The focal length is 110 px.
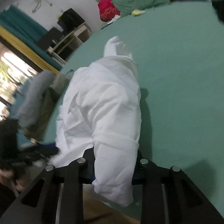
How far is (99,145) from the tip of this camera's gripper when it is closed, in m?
0.055

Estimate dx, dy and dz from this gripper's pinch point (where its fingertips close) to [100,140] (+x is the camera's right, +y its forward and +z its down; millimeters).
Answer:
(-11, -52, -18)

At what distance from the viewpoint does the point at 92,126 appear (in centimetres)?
9.0

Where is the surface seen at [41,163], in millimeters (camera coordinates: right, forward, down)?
(-143, 161, 102)

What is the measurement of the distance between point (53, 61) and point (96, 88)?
1700mm

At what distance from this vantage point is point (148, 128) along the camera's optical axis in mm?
138

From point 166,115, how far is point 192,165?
75 millimetres

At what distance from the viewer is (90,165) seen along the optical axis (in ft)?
0.246

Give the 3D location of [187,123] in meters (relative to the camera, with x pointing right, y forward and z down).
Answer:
(0.094, 0.108, 0.013)

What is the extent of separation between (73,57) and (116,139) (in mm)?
898

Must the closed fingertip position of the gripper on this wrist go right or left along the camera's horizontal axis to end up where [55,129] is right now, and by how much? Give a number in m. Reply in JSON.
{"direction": "left", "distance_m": 0.182}

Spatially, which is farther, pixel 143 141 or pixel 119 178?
pixel 143 141

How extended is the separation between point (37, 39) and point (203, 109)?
7.288ft

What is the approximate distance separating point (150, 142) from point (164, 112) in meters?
0.046

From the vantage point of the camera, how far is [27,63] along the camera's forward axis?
121.8cm

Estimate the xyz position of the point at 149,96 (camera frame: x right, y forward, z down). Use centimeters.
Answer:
(5.9, 16.3, -2.6)

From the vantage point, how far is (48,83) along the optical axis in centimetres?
38.0

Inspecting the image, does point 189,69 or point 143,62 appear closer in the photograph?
point 189,69

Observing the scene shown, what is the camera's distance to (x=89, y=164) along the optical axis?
0.076 m

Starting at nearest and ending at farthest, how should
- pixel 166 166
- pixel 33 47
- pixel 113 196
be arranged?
pixel 113 196, pixel 166 166, pixel 33 47

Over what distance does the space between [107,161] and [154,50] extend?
25.7 centimetres

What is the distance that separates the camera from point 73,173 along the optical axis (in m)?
0.061

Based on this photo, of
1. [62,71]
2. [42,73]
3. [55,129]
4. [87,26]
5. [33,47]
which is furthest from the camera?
[87,26]

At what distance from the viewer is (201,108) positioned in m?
0.102

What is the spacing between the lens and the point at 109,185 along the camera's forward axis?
0.207ft

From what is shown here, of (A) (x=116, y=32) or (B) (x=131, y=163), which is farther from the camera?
(A) (x=116, y=32)

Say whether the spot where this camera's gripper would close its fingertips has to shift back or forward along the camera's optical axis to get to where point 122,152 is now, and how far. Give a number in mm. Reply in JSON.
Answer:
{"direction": "back", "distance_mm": 56}
